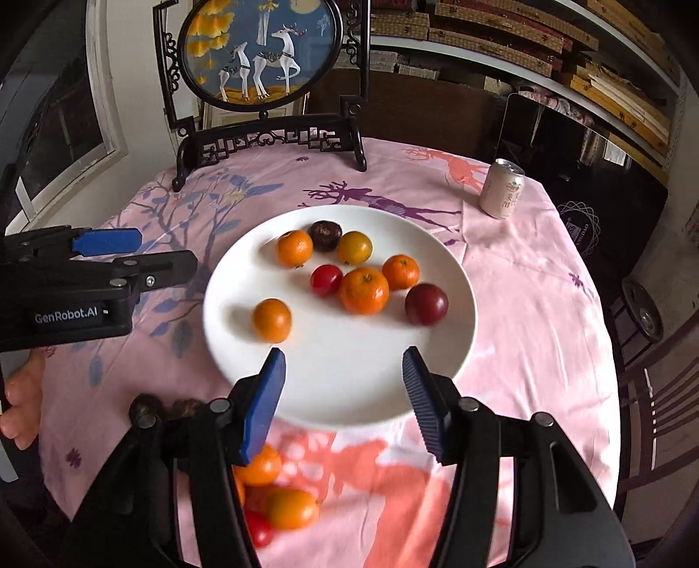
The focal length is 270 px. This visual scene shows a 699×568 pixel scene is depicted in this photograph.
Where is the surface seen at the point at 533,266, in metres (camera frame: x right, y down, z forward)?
(0.259, -0.027, 0.306)

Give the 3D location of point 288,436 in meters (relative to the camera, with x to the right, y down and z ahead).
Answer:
(-0.045, 0.119, 0.185)

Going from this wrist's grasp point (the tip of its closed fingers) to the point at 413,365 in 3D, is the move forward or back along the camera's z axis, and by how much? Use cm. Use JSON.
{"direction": "back", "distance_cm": 2.4}

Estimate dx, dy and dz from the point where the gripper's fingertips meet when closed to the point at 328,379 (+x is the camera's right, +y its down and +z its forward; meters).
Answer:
(-0.016, 0.042, 0.085)

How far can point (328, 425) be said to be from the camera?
0.16 metres

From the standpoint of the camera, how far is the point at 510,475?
0.501ft

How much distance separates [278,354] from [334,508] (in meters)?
0.14

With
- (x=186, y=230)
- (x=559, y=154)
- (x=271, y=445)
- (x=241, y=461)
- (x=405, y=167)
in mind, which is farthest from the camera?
(x=559, y=154)

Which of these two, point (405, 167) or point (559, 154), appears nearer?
point (405, 167)

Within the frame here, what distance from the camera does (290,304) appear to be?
0.26 meters

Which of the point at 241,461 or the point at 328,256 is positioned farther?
the point at 328,256

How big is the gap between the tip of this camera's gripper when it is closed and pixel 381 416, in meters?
0.08

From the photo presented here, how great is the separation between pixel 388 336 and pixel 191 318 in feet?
0.67

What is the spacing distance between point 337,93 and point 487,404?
123.8 cm

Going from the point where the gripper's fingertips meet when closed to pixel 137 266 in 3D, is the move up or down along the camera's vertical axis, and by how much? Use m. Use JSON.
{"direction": "up", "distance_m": 0.045}

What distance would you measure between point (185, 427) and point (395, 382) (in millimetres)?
174

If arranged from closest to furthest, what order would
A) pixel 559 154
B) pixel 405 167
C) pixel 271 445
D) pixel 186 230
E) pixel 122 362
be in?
pixel 271 445
pixel 122 362
pixel 186 230
pixel 405 167
pixel 559 154

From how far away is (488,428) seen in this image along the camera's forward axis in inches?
2.49

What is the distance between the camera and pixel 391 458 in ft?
0.58

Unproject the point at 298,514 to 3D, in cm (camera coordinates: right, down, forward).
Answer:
(-3.1, 14.9, 12.6)

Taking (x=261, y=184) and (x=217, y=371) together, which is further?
(x=261, y=184)

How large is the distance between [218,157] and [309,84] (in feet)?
0.81

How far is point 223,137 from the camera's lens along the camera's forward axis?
17.64 inches

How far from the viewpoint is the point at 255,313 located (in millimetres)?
217

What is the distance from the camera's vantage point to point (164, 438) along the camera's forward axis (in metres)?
0.06

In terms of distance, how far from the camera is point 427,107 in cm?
88.7

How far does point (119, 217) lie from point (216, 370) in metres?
0.42
